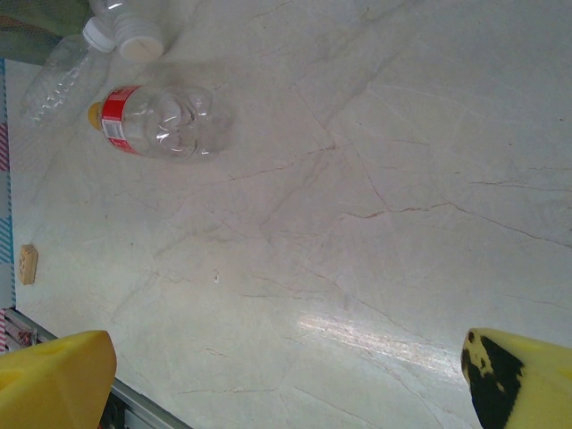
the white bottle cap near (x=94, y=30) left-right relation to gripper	left
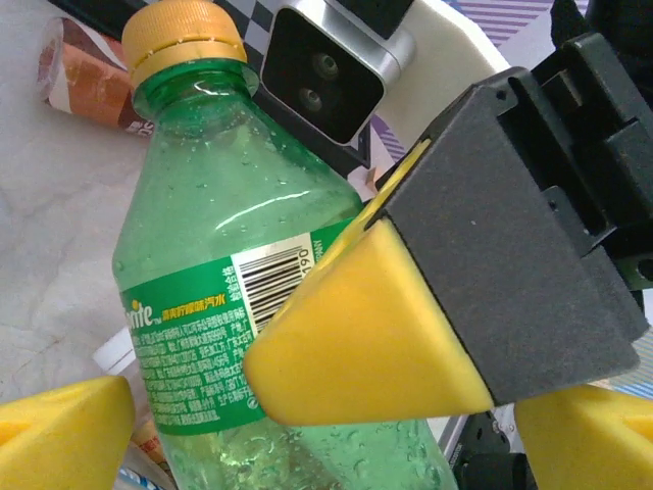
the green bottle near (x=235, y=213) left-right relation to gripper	left
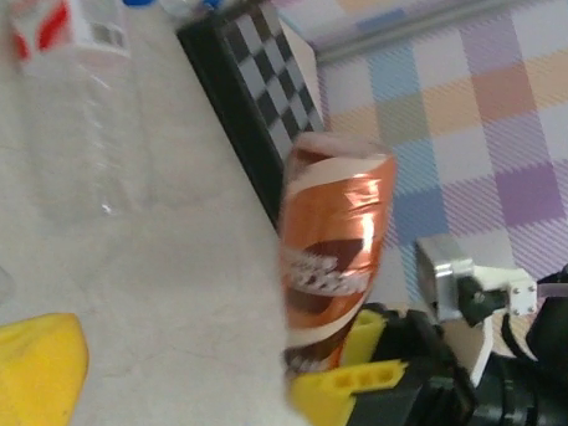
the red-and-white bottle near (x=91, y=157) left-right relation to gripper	left
